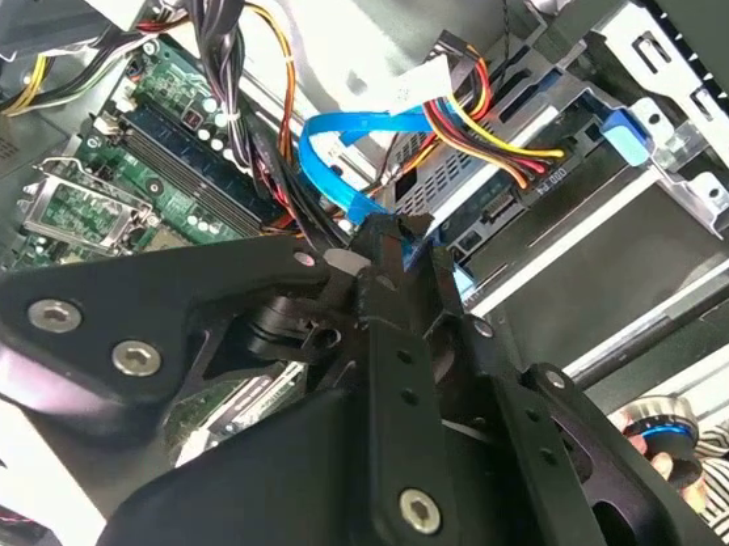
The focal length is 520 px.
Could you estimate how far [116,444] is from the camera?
67 millimetres

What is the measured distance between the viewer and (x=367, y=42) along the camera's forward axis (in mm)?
299

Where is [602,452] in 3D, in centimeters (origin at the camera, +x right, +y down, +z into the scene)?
(4.6, 3.5, 9.9)

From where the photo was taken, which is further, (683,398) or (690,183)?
(683,398)

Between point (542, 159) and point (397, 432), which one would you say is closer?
point (397, 432)

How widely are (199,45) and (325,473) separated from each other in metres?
0.204

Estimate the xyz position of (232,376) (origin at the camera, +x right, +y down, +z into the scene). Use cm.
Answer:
(-2.6, 2.0, 10.1)

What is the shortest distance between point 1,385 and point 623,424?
0.461m

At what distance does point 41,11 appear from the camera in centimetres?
17.9

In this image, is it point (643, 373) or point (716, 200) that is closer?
point (716, 200)

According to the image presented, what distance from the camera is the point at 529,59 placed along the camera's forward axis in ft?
0.754

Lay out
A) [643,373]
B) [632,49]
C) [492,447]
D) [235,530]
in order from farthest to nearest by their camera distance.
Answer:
[643,373] > [632,49] > [492,447] > [235,530]

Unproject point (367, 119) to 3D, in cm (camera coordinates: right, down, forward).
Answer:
(0.1, -5.9, 20.3)

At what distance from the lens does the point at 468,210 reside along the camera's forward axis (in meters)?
0.194

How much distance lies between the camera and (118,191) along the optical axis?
0.330 m

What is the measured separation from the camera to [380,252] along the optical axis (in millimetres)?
137

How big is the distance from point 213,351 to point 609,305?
0.186 m

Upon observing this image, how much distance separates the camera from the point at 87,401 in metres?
0.063

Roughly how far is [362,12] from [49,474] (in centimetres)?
28.7

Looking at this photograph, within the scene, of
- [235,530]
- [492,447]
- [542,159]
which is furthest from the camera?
[542,159]

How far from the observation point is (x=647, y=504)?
0.293ft

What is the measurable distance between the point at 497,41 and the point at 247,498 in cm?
29.4
